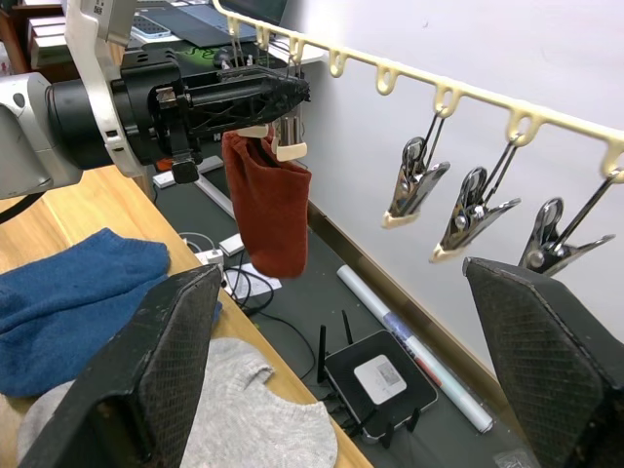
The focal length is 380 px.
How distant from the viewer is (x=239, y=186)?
377 mm

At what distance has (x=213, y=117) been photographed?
0.217 m

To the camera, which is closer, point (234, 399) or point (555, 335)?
point (555, 335)

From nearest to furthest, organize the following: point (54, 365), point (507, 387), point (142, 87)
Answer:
point (507, 387) < point (142, 87) < point (54, 365)

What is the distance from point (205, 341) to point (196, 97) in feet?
0.530

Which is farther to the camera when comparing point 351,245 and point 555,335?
point 351,245

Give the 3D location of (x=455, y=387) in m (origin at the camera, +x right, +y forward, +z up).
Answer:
(0.373, 0.980, -0.412)

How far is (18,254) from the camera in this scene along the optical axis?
1.348 feet

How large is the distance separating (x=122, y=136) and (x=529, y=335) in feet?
0.681

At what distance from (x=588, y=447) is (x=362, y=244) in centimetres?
118.2

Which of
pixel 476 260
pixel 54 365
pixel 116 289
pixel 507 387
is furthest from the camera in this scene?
pixel 116 289

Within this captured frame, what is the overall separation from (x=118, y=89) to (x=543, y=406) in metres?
0.225

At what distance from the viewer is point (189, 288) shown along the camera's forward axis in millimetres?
84

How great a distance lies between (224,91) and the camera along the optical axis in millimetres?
216

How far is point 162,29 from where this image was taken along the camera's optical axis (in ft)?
3.428

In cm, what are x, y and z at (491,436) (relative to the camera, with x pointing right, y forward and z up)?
(44.8, 93.7, -51.8)

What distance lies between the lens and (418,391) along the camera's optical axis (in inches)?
37.33

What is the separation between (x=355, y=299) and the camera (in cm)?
115.8

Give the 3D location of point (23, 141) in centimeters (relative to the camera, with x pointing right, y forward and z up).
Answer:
(-14.9, 19.4, 4.5)

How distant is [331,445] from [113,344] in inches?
11.09

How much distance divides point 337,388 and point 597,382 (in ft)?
3.079

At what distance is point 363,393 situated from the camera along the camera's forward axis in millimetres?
927

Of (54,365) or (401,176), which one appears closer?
(401,176)
